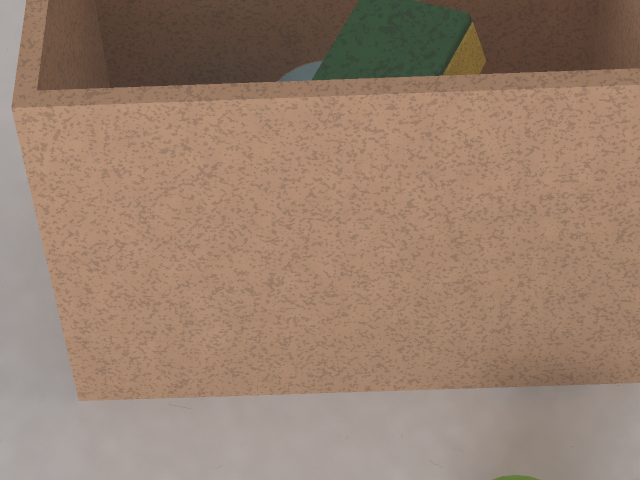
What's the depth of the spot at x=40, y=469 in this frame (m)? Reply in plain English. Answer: The range from the camera to the spot at x=40, y=469 is 1.012m.
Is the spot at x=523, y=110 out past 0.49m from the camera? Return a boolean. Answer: True
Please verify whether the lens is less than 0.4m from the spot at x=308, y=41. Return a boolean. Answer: False
